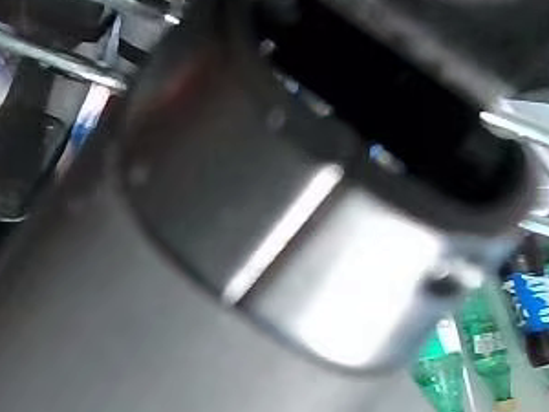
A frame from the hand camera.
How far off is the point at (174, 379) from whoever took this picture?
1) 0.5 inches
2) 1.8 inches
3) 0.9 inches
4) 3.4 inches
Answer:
2
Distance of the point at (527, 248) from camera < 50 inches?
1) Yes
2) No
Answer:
1
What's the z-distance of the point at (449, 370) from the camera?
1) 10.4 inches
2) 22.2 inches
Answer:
2
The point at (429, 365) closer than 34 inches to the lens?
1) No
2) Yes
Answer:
2
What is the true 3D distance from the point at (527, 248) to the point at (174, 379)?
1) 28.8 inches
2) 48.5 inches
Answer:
1
